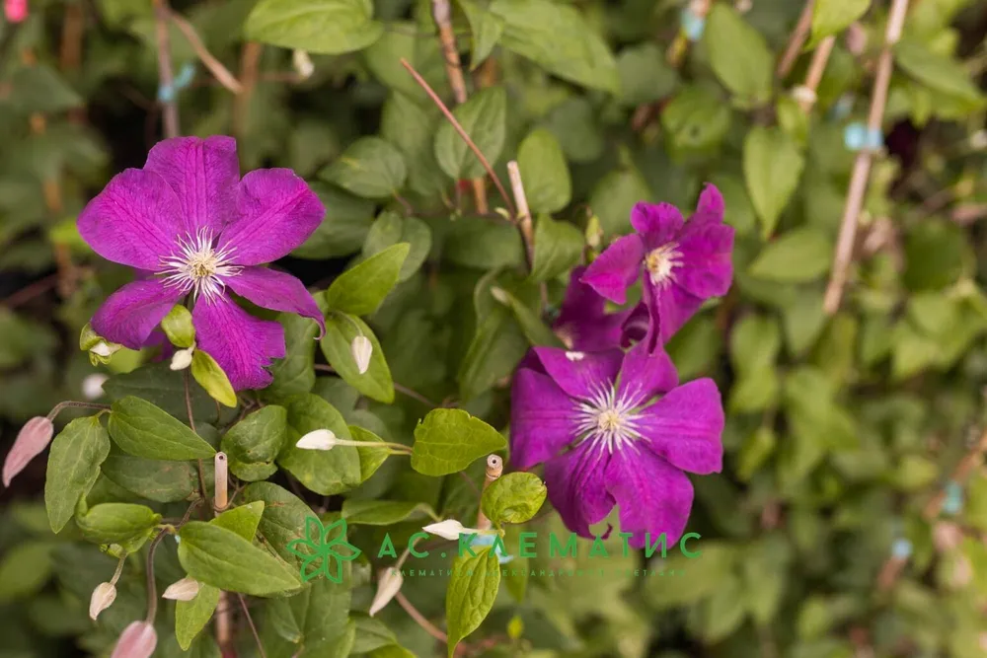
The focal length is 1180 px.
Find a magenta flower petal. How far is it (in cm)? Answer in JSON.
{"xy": [132, 220], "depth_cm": 48.7}
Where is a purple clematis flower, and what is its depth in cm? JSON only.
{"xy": [204, 251], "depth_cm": 49.7}
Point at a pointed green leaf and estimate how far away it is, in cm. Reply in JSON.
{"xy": [73, 468], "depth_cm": 47.9}
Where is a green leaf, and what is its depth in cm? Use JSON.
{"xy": [232, 561], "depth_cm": 46.5}
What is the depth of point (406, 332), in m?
0.62
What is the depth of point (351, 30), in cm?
58.4
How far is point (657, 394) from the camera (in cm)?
56.1
